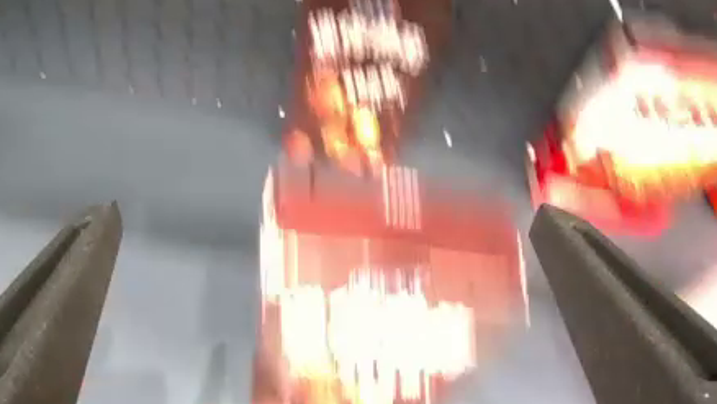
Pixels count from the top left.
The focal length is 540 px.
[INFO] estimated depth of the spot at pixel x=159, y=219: 37.3 centimeters.
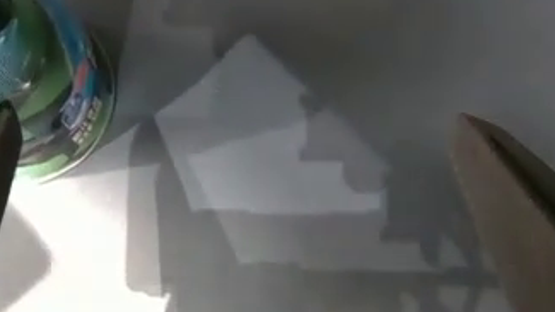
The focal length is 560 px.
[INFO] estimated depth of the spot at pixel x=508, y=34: 23.6 centimeters.
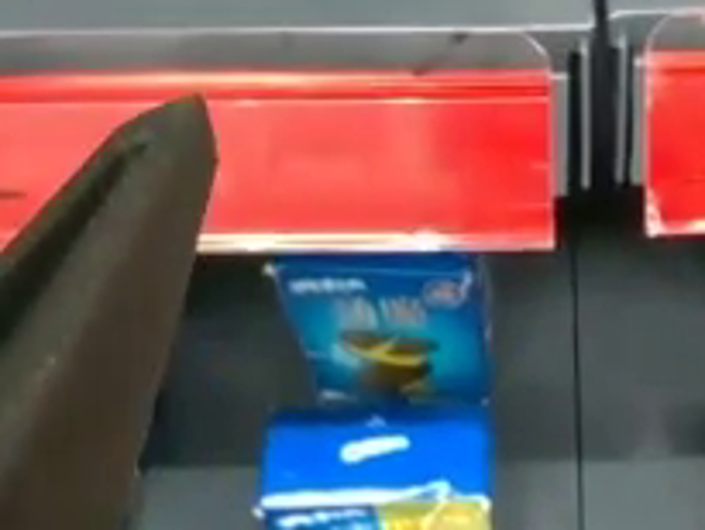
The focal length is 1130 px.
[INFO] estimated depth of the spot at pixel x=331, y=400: 62.2 centimeters.
